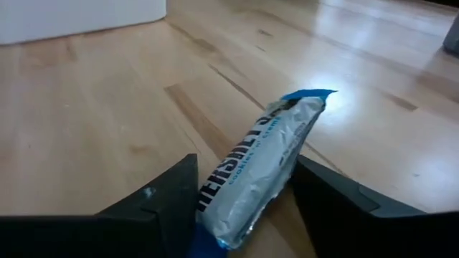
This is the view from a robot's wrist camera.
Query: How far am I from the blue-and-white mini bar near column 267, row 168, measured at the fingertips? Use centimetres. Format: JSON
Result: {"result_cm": 2.6}
